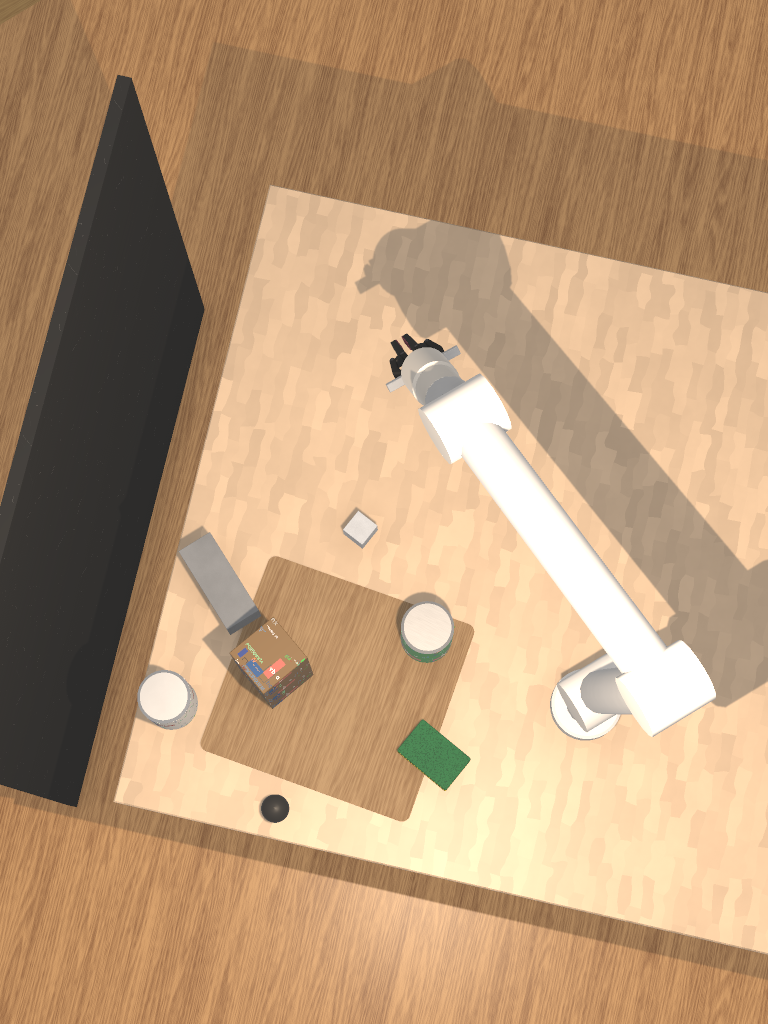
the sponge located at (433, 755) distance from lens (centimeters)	282
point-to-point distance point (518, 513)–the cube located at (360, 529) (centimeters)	63
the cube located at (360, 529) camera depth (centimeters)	287
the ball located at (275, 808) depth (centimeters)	279
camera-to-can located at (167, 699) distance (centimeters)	275
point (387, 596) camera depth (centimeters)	289
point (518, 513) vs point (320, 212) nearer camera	point (518, 513)
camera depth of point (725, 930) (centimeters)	280
